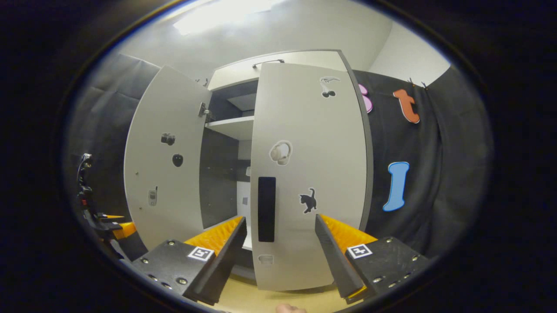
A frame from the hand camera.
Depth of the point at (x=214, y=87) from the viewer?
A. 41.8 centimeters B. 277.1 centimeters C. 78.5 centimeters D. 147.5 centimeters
A
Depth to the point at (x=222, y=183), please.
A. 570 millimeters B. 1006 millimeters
A
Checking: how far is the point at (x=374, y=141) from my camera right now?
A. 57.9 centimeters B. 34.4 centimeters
A
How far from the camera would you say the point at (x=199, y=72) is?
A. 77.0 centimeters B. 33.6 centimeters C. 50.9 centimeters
A
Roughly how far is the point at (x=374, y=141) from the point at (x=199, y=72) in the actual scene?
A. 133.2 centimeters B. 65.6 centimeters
A
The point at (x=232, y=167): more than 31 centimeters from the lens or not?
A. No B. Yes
B
